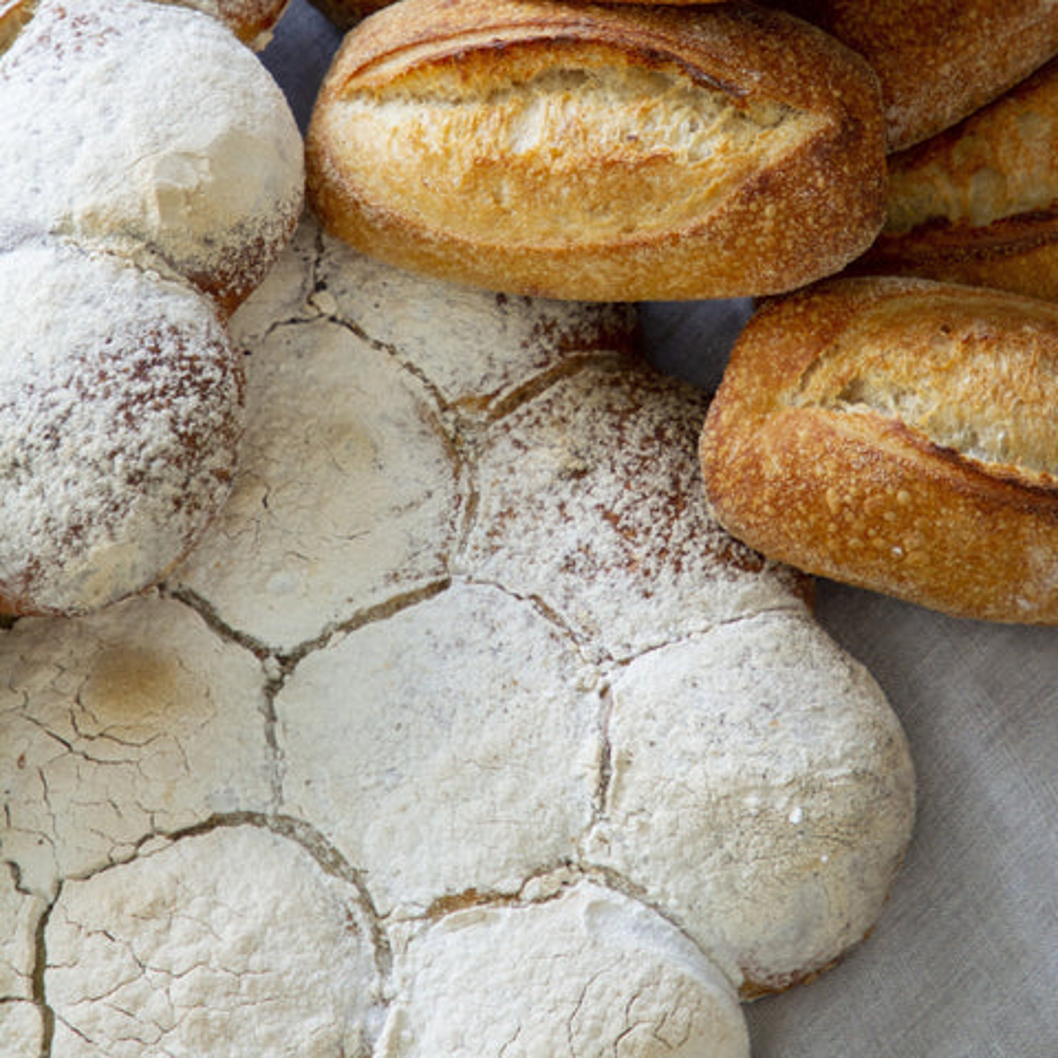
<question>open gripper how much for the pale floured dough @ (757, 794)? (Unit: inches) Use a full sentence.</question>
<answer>Measured across, the pale floured dough @ (757, 794) comes to 2.9 in.</answer>
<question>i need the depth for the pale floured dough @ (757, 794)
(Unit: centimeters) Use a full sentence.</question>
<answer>The pale floured dough @ (757, 794) lies at roughly 39.0 cm from the camera.</answer>
